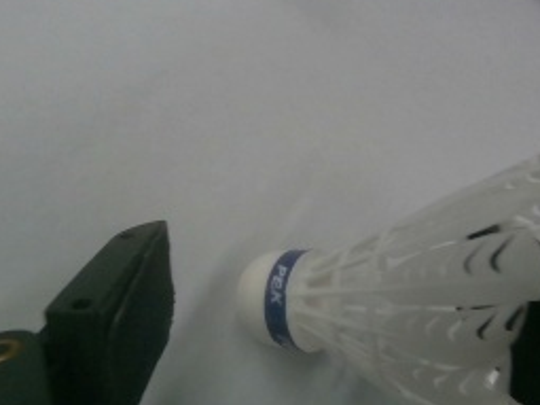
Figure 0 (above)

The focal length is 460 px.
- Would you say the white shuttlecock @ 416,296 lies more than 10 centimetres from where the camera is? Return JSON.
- {"estimate": false}
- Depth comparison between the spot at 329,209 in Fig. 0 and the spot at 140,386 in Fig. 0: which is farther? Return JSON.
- {"estimate": "spot at 329,209 in Fig. 0"}
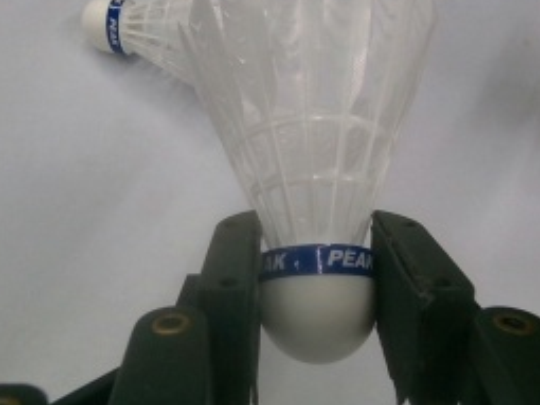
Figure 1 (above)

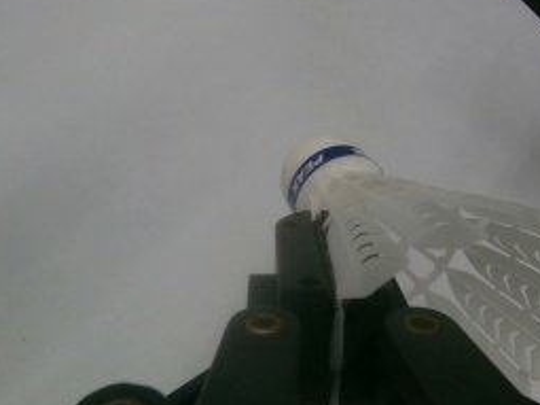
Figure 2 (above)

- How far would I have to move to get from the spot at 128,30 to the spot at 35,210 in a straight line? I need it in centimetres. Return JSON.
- {"estimate_cm": 12}
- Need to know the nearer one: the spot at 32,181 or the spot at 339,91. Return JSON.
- {"estimate": "spot at 32,181"}
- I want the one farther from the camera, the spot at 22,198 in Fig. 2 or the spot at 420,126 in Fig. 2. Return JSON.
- {"estimate": "spot at 420,126 in Fig. 2"}
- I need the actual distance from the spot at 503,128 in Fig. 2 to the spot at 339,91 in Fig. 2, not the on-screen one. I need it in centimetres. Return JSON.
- {"estimate_cm": 14}
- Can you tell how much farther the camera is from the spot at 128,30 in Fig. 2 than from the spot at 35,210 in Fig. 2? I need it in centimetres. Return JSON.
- {"estimate_cm": 6}
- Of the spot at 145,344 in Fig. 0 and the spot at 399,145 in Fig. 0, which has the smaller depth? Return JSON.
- {"estimate": "spot at 145,344 in Fig. 0"}
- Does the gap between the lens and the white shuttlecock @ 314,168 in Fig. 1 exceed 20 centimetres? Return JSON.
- {"estimate": false}
